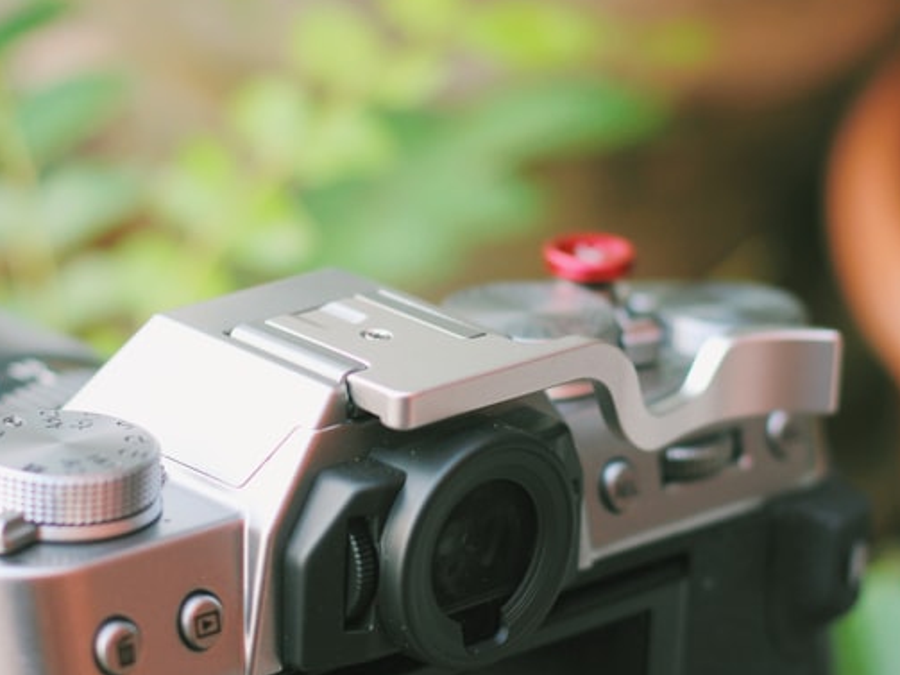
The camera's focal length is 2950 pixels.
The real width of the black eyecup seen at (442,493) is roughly 1.1 inches.
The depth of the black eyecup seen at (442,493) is 13.9 inches.
